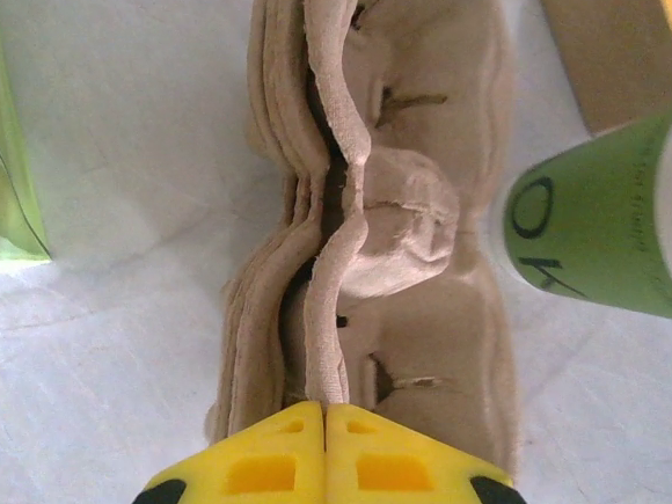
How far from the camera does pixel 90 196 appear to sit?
6.91 inches

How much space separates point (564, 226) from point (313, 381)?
0.425 feet

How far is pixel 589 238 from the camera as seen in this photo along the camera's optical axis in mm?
167

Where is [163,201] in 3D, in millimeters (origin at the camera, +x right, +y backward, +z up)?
(-70, -184, 21)

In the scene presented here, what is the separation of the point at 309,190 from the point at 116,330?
4.15 inches

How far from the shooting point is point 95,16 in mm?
177

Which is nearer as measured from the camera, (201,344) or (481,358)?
(481,358)

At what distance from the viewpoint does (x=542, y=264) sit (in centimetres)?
19.9

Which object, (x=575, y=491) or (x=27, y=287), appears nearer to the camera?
(x=27, y=287)

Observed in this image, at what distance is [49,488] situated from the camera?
16.9 centimetres

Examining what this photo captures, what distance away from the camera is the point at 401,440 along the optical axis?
7.3 cm

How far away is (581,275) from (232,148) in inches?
5.91

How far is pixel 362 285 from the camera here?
139 mm

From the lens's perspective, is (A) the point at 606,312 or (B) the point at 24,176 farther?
(A) the point at 606,312

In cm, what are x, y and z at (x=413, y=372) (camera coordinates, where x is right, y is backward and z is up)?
(2.8, -16.9, -4.5)

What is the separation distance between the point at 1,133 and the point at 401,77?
0.444 feet

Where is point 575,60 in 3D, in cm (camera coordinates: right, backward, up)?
(12.3, -23.7, 9.8)

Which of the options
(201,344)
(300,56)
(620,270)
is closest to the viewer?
(300,56)

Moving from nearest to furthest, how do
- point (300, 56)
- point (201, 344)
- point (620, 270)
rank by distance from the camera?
1. point (300, 56)
2. point (620, 270)
3. point (201, 344)

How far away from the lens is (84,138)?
0.575 ft

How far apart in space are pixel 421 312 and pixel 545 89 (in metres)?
0.15

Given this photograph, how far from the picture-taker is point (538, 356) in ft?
0.78

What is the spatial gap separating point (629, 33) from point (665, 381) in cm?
19.2
